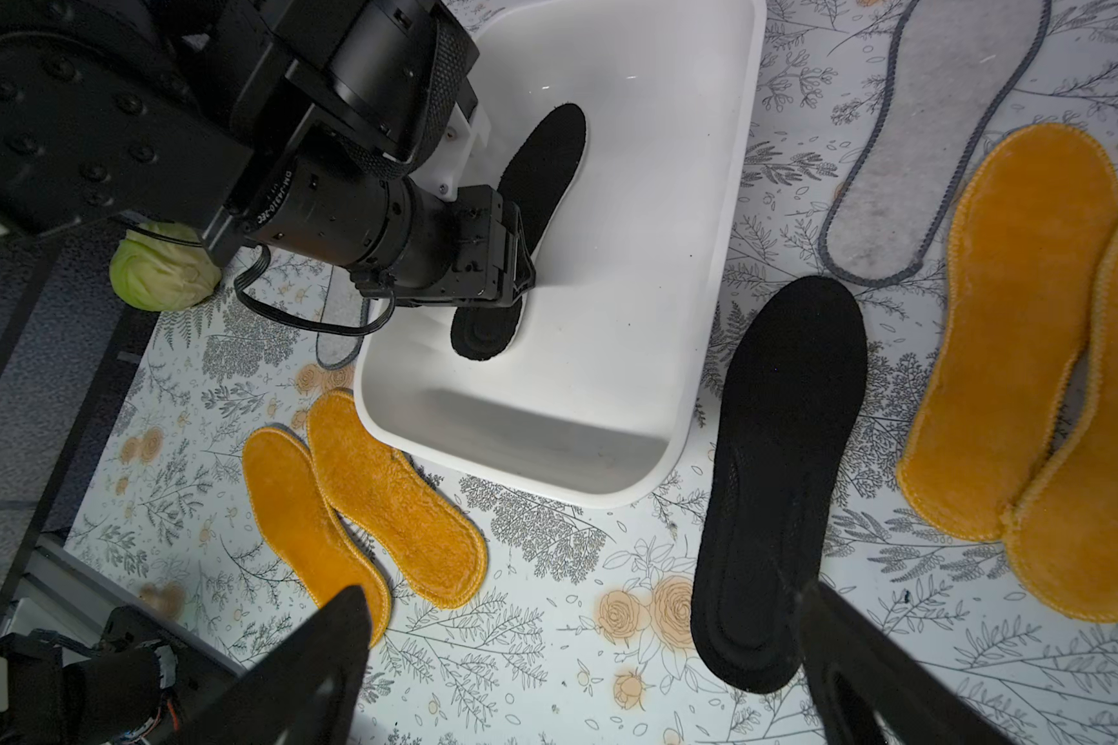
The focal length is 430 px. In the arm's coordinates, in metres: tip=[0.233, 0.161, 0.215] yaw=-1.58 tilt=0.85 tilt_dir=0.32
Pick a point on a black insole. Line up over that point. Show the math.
Black insole: pixel (795, 383)
Going straight down, the gripper lands at: (692, 551)
Error right in the image ≈ 0.072 m
Error up in the image ≈ 0.096 m
Image right, in the arm's axes = (cos(yaw), sin(yaw)) = (cos(-1.58), sin(-1.58)) = (-0.009, -1.000)
Image up, in the arm's axes = (-sin(yaw), cos(yaw)) = (1.000, -0.009)
Move = error right × image right + error up × image up = 0.072 × (-0.009, -1.000) + 0.096 × (1.000, -0.009) = (0.095, -0.073) m
Goal = tip + move = (0.233, 0.161) + (0.095, -0.073) = (0.328, 0.088) m
Distance to move = √(0.095² + (-0.073)²) = 0.120 m
Already lined up (within 0.02 m)? 0.120 ≥ 0.02, so no
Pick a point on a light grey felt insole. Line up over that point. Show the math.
Light grey felt insole: pixel (971, 28)
Going straight down, the gripper lands at: (692, 551)
Error right in the image ≈ 0.213 m
Error up in the image ≈ 0.317 m
Image right, in the arm's axes = (cos(yaw), sin(yaw)) = (cos(-1.58), sin(-1.58)) = (-0.009, -1.000)
Image up, in the arm's axes = (-sin(yaw), cos(yaw)) = (1.000, -0.009)
Move = error right × image right + error up × image up = 0.213 × (-0.009, -1.000) + 0.317 × (1.000, -0.009) = (0.315, -0.216) m
Goal = tip + move = (0.233, 0.161) + (0.315, -0.216) = (0.548, -0.055) m
Distance to move = √(0.315² + (-0.216)²) = 0.382 m
Already lined up (within 0.02 m)? 0.382 ≥ 0.02, so no
